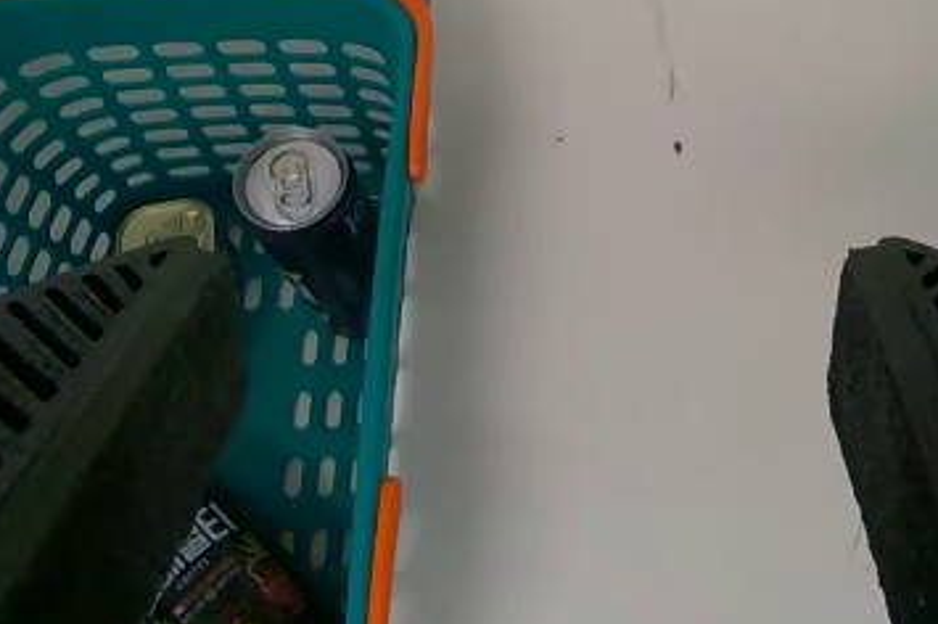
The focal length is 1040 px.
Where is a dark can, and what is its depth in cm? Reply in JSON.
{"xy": [302, 202], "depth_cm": 48.2}
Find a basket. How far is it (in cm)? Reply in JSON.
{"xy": [3, 117], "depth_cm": 54.1}
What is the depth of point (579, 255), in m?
0.48
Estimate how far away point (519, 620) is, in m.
0.41
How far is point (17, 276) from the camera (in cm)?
54.8
